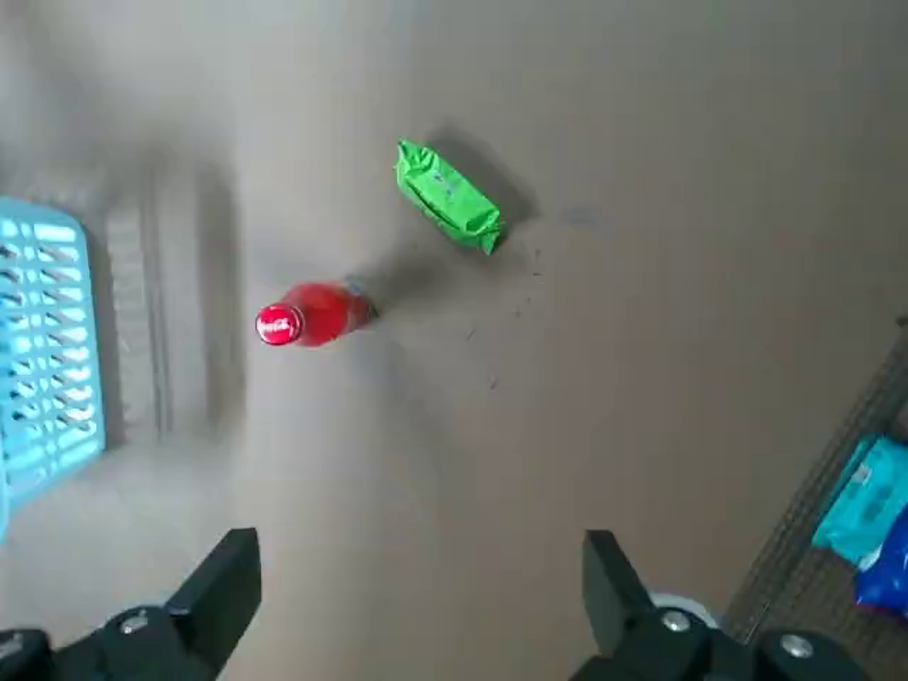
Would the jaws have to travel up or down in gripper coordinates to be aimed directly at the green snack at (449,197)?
up
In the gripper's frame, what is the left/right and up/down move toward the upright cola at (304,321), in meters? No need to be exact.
left: 0.10 m; up: 0.04 m
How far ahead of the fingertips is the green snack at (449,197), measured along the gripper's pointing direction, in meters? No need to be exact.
0.34 m
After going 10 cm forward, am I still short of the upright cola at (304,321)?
yes
